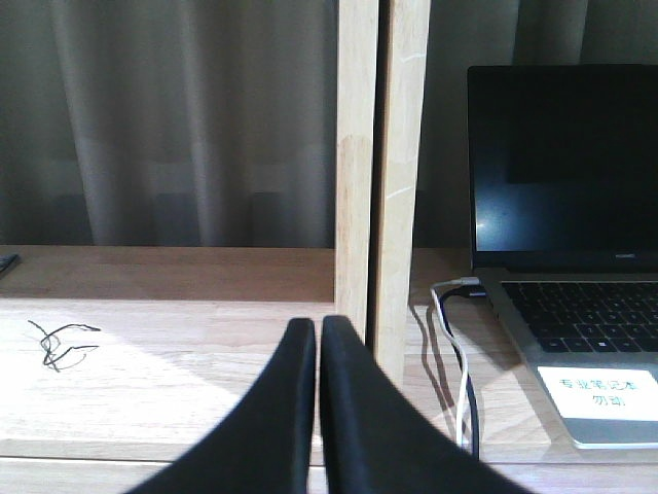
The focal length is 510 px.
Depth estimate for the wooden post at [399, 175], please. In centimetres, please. 26.0 cm
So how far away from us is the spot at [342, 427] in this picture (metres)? 0.070 m
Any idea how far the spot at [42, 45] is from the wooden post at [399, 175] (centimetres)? 53.4 cm
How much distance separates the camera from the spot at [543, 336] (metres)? 0.406 m
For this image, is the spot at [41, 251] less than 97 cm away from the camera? yes
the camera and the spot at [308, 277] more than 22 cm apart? yes
